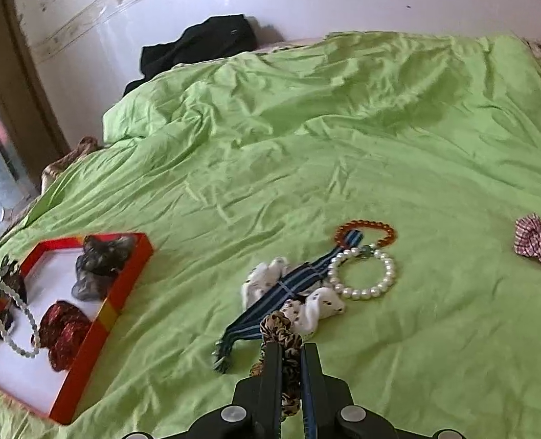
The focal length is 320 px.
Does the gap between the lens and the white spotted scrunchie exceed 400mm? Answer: No
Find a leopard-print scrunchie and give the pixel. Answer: (284, 336)
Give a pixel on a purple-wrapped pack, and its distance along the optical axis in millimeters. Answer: No purple-wrapped pack in view, so I can't say.
